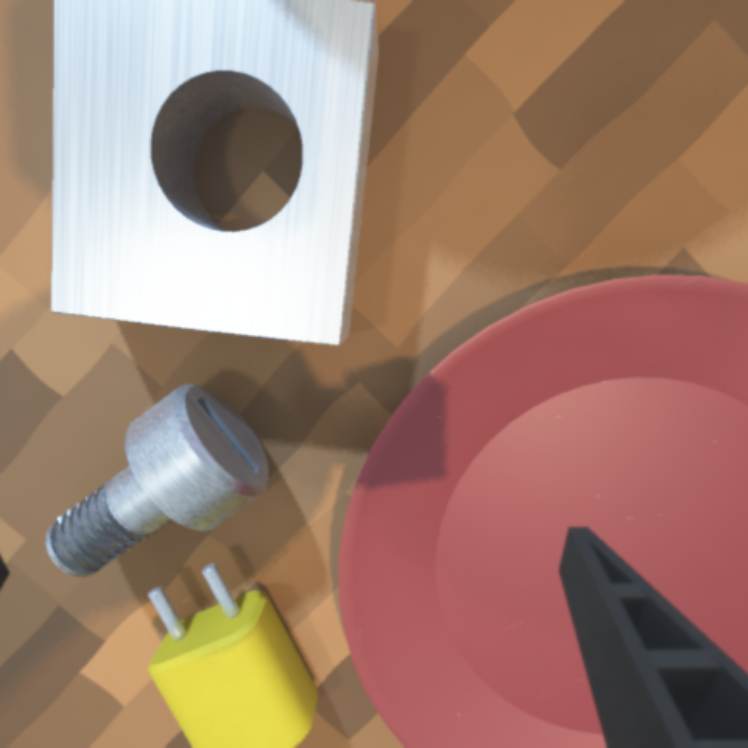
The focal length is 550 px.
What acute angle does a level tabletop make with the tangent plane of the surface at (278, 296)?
~0 degrees.
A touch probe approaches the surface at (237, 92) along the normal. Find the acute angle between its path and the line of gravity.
~90 degrees.
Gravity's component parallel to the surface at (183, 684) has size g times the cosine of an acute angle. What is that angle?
~90 degrees.
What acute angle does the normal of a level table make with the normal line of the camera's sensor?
~10 degrees.
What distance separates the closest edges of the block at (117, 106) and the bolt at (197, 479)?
~1.8cm.
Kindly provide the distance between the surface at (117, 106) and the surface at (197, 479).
~9.2cm.
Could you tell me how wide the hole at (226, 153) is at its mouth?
~3.7cm.
